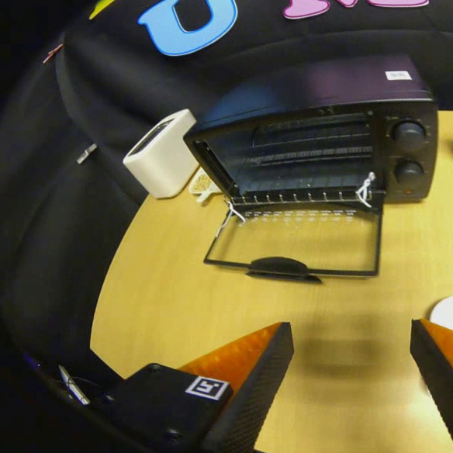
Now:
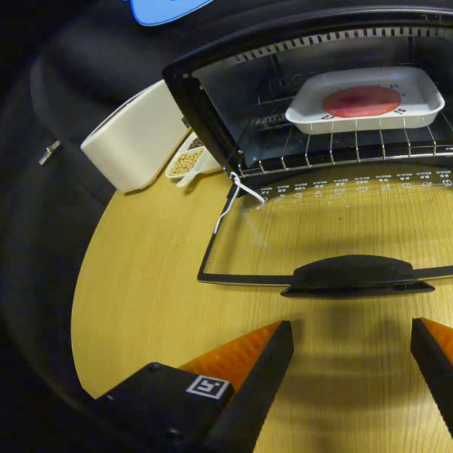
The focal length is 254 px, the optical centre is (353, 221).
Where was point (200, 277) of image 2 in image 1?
[204, 262]
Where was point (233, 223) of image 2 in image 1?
[229, 232]
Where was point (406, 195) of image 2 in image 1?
[334, 224]
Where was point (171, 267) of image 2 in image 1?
[187, 256]
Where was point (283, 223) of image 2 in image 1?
[258, 236]
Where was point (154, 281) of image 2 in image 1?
[174, 265]
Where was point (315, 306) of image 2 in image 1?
[265, 286]
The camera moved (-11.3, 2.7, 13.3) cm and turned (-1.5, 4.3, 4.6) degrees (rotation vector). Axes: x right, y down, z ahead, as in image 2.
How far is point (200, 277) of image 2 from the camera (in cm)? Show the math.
Match in image 1: (204, 262)
Lens distortion: too large to triangulate
Estimated depth ≈ 22.5 cm
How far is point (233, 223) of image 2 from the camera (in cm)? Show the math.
Match in image 1: (229, 232)
Lens distortion: too large to triangulate
Estimated depth ≈ 26.4 cm
